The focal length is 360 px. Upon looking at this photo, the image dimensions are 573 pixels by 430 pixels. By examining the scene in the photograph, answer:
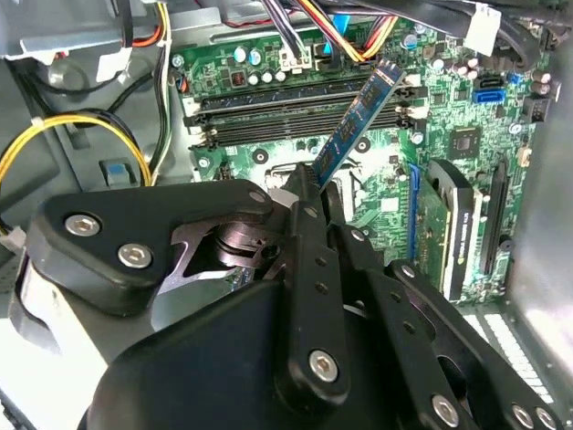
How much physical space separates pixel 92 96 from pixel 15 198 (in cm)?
9.0

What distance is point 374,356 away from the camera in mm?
83

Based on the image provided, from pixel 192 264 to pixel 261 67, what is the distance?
0.169 meters

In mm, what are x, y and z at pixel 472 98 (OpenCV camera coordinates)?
(124, -78, 239)

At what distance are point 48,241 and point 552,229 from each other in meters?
0.292

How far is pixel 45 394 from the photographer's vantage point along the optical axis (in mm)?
193

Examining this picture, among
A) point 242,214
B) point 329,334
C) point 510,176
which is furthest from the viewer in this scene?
point 510,176

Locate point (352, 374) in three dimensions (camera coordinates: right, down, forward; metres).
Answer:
(0.014, 0.033, 0.075)

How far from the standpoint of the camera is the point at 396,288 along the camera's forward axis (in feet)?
0.332

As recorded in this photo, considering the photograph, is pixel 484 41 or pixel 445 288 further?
pixel 445 288

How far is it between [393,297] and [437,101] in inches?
7.40

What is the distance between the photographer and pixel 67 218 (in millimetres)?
74

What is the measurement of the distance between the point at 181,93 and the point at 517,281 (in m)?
0.306

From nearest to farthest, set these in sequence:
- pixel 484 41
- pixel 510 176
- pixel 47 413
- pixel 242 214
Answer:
pixel 242 214 < pixel 484 41 < pixel 47 413 < pixel 510 176

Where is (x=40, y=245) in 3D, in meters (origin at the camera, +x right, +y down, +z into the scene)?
(-0.048, 0.006, 0.069)

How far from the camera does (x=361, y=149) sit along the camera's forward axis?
26.2cm

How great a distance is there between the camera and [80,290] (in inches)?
2.78

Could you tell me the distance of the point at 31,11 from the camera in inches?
4.76

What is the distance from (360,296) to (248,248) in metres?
0.038

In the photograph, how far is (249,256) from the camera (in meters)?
0.116

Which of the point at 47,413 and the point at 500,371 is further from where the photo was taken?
the point at 47,413

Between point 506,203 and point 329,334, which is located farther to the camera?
point 506,203

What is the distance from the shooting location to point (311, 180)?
157 mm
